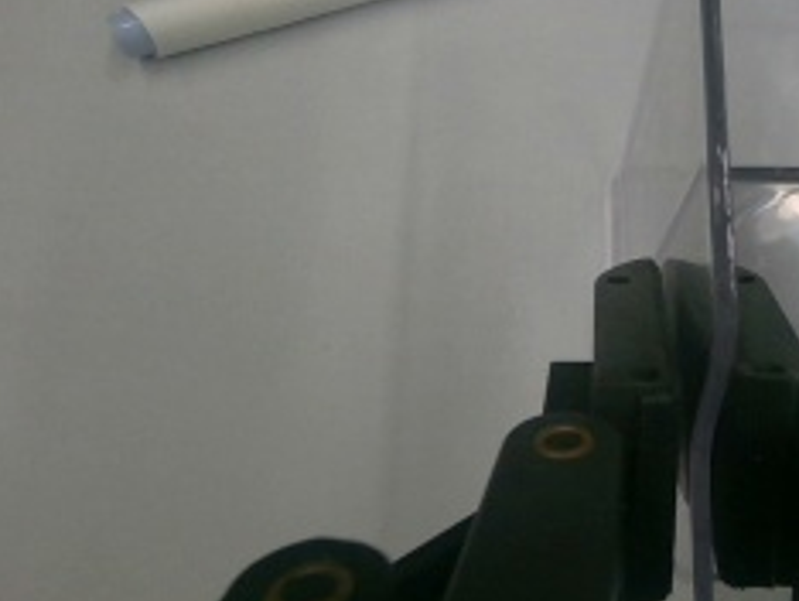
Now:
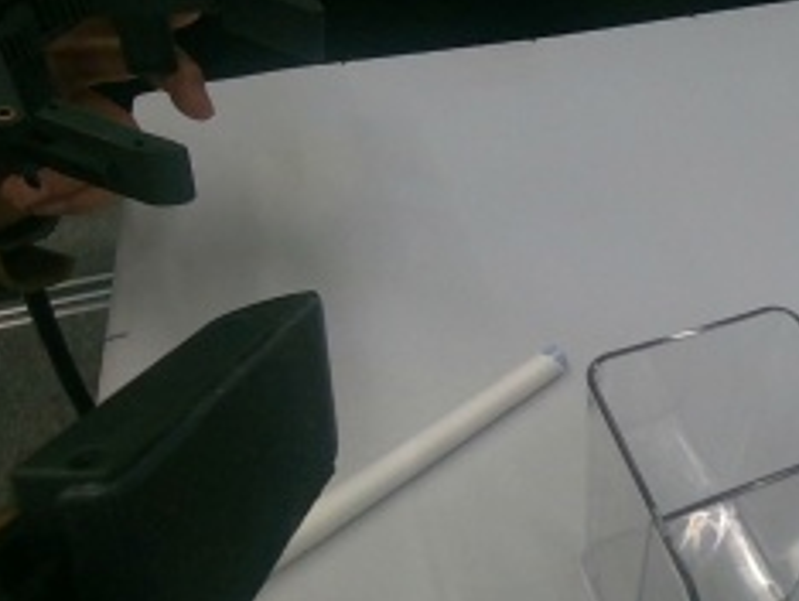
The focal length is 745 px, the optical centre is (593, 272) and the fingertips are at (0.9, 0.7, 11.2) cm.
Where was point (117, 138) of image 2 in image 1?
out of view
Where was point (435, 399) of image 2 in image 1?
out of view
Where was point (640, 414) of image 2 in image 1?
[767, 15]
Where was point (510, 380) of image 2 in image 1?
out of view
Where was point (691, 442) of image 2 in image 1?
out of view
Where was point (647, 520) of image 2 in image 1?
[700, 161]
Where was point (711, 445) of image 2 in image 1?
out of view
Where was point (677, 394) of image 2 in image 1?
out of view
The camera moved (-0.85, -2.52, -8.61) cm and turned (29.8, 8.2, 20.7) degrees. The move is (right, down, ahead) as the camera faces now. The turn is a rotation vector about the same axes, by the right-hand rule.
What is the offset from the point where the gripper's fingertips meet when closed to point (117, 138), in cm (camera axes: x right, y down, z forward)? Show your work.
Match in image 1: out of view, so can't triangulate
Estimated depth ≈ 21.8 cm
Right of the camera ≈ -14.1 cm
Down from the camera ≈ -4.0 cm
Offset = (right, down, depth) − fingertips = (-14.1, -4.0, 21.8) − (0.9, 0.7, 11.2) = (-15.0, -4.7, 10.6) cm
If I closed now, would that point be between the fingertips? no
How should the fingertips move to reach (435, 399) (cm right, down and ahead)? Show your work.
Match in image 1: out of view, so can't triangulate
Estimated depth ≈ 30.2 cm
Right of the camera = (x − centre x) × depth ÷ focal length = (435 − 593) × 30.2 ÷ 745 = -6.4 cm
Down from the camera = (y − centre y) × depth ÷ focal length = (399 − 272) × 30.2 ÷ 745 = 5.1 cm
Offset = (right, down, depth) − fingertips = (-6.4, 5.1, 30.2) − (0.9, 0.7, 11.2) = (-7.3, 4.4, 19.0) cm
If I closed now, would that point be between the fingertips? no
